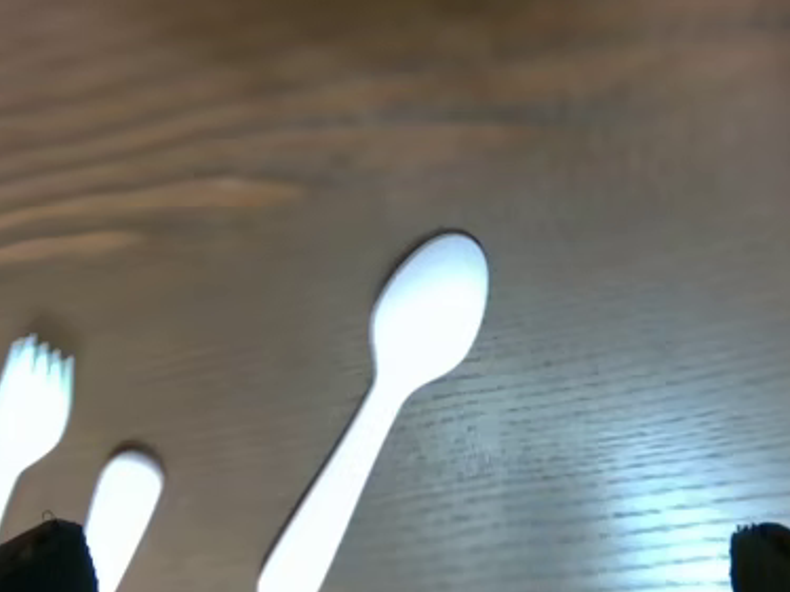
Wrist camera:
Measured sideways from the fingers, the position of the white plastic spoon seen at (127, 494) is 4.1 inches left.
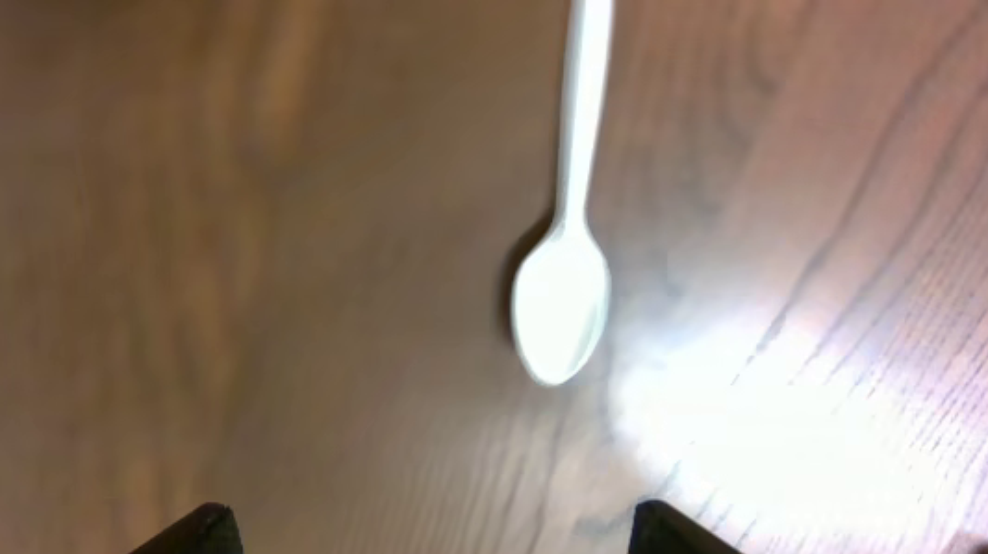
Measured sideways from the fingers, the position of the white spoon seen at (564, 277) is 2.3 inches right.
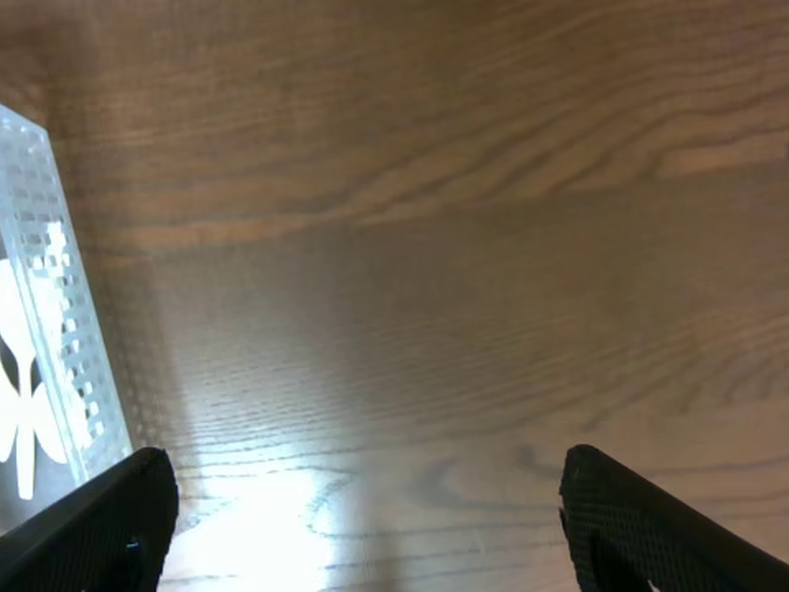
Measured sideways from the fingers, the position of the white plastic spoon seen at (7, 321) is 9.4 inches left.
